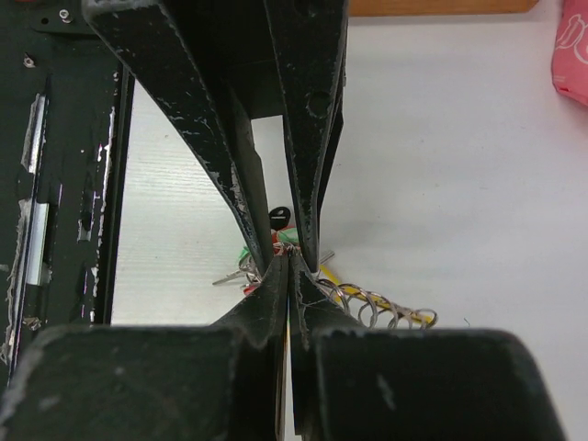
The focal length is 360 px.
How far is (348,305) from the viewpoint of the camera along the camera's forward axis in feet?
1.002

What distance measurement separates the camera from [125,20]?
0.086 m

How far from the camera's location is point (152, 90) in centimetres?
10.5

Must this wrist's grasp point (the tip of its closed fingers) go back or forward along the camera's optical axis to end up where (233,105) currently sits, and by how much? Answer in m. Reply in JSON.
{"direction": "back", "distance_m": 0.024}

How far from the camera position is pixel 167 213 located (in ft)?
1.026

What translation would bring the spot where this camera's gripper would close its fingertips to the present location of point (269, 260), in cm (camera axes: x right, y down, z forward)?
(-0.8, 0.0, 0.3)

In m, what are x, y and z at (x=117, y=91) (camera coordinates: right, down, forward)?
(-0.161, -0.119, 0.324)

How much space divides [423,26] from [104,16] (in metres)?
0.343

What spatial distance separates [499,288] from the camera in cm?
31.5

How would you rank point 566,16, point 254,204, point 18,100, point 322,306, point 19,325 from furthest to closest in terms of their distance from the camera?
point 566,16 → point 18,100 → point 19,325 → point 254,204 → point 322,306

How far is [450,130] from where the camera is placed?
33.2 centimetres

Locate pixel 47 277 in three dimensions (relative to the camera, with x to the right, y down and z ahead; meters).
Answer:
(-0.209, 0.047, 0.301)

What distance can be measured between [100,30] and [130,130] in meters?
0.257

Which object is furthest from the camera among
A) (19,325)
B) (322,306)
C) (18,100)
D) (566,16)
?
(566,16)

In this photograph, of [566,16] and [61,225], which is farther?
[566,16]

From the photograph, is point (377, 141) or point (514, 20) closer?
point (377, 141)

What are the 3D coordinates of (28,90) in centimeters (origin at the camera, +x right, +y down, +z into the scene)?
(-23.7, -11.7, 31.7)

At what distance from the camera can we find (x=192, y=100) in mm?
109

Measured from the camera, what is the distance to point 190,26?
0.315 ft

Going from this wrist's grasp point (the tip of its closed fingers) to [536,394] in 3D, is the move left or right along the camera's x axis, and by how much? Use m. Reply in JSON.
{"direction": "right", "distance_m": 0.023}

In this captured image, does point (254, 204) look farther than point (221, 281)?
No

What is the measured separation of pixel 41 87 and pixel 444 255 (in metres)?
0.389

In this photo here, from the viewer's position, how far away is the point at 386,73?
337 millimetres

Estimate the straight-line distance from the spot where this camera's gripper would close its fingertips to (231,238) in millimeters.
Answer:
171

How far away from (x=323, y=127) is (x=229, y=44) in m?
0.039

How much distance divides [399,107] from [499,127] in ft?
0.318

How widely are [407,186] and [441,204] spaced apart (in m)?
0.035
